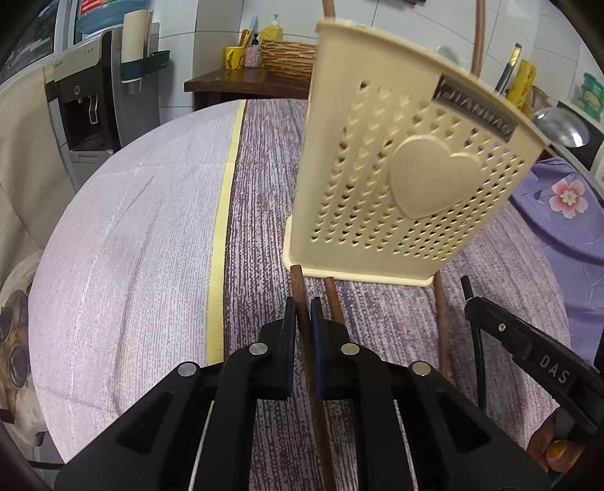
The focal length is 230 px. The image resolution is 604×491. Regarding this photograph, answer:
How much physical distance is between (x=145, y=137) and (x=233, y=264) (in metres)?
0.28

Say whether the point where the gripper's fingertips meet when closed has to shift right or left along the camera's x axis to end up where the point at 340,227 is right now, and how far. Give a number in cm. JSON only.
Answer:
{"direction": "right", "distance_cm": 2.3}

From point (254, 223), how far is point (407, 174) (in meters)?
0.13

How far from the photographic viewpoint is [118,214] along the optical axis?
0.563ft

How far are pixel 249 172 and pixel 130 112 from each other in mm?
682

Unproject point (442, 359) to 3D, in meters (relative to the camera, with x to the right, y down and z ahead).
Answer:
(0.105, 0.086, 0.135)

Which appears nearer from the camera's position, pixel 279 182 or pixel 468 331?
pixel 468 331

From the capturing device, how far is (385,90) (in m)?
0.07

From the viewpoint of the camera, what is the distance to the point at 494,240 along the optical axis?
0.822ft

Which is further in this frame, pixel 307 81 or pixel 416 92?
pixel 307 81

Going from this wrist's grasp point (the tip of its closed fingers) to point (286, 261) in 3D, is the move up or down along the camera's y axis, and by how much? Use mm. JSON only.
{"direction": "up", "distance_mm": 22}

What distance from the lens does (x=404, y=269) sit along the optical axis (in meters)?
0.17

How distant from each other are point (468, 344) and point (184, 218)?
0.878 ft

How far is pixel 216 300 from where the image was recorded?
0.472 feet

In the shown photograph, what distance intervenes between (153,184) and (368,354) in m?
0.25

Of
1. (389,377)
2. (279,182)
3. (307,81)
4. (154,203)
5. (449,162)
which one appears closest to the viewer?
(389,377)

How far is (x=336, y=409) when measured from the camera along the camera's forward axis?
0.362ft

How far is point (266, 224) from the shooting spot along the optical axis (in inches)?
7.63

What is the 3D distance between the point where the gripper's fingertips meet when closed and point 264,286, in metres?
0.04

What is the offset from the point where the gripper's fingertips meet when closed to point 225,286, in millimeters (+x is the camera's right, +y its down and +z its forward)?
(-52, -6, 21)

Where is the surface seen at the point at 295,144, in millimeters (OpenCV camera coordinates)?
(-8, -135, 295)

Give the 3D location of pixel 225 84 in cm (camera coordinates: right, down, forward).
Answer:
(-23.4, -49.2, 56.4)

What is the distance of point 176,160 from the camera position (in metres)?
0.23

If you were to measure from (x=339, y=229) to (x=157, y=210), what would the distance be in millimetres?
164

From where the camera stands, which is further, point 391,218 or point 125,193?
point 125,193

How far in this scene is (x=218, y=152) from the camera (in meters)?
0.25

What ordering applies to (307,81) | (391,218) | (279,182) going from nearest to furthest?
(391,218) < (279,182) < (307,81)
